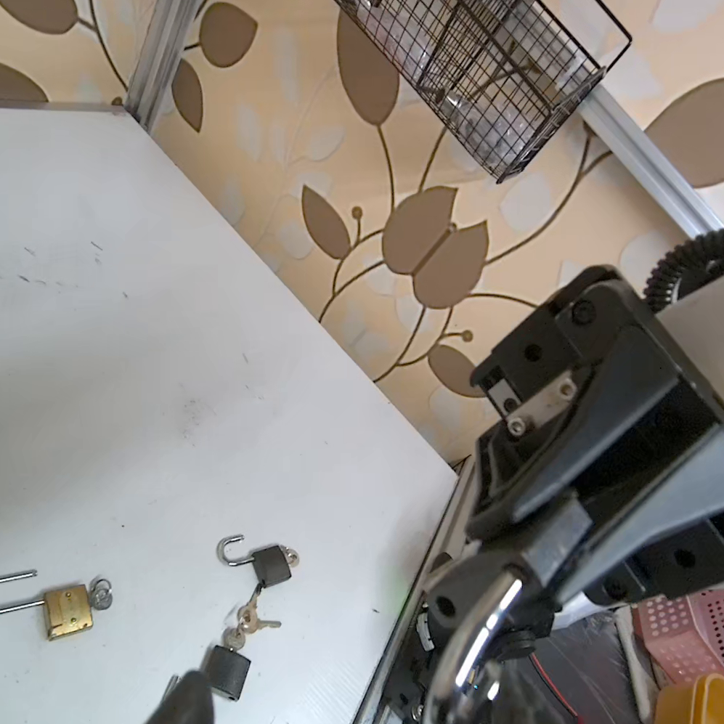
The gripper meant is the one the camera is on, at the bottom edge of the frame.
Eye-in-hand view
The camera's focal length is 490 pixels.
sideways and up-down gripper shift to the chrome shackle seen at 470,658: 2.2cm to the right; 1.2cm up
range to the chrome shackle seen at 470,658: 8.8cm
